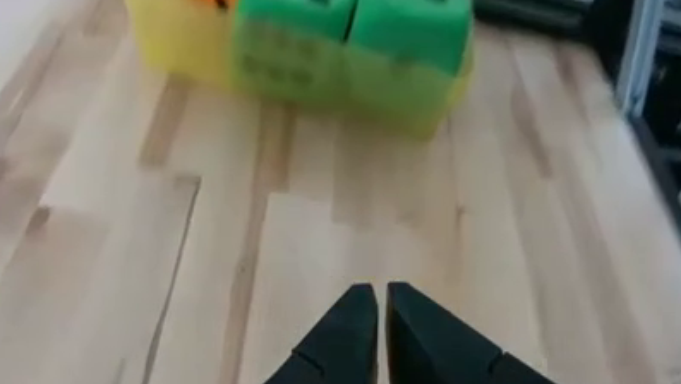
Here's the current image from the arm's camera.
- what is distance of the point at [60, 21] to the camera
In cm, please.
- It's 43.6 cm away.
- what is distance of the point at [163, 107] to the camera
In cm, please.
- It's 39.9 cm away.
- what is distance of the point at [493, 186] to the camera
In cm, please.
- It's 42.4 cm away.
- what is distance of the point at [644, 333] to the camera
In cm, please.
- It's 36.1 cm away.
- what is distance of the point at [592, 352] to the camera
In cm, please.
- It's 34.3 cm away.
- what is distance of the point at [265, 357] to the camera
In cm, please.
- It's 29.3 cm away.
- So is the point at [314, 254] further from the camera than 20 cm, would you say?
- Yes
